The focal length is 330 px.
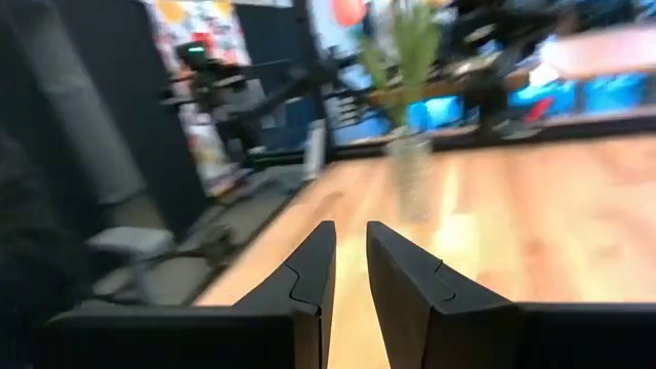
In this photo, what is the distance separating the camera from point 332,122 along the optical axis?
0.813 metres

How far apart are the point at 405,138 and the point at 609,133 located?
449 mm

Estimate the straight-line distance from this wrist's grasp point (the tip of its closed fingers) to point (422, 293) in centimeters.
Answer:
4.7

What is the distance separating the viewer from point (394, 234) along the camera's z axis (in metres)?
0.094

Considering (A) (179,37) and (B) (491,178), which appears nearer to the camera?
(B) (491,178)

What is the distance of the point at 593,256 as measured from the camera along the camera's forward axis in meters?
0.341

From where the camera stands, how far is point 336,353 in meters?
0.296

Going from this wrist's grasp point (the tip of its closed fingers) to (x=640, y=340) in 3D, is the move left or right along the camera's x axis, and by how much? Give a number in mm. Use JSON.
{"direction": "right", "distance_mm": 23}

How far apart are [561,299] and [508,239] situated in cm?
10.7

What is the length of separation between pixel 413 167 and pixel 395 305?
0.392 meters

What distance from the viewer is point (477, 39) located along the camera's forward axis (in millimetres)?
512

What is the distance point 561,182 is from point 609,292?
0.815ft

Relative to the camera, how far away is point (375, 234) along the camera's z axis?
94mm

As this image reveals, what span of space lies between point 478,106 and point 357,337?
22.11 inches

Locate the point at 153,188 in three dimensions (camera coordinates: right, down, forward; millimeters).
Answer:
(-1275, 44, 2449)

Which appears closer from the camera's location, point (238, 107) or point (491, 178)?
point (491, 178)

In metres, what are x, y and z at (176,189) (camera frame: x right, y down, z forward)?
(-1.184, 0.055, 2.638)

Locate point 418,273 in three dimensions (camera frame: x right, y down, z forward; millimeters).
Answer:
(20, 19, 70)

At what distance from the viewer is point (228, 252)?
490 millimetres

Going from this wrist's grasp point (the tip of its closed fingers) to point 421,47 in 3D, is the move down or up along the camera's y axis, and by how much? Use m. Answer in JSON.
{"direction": "up", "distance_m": 0.167}

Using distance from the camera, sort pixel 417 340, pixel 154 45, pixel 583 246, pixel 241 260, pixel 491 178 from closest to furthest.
pixel 417 340 < pixel 583 246 < pixel 241 260 < pixel 491 178 < pixel 154 45

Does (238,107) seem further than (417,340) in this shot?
Yes

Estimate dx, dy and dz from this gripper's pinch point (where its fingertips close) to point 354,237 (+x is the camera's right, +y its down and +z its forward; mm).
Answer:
(30, 60, 369)

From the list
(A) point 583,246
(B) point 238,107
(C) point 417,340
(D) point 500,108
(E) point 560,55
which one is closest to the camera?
(C) point 417,340

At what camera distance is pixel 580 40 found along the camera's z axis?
218.5 cm

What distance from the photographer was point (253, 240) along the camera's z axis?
20.96 inches

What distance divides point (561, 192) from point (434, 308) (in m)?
0.524
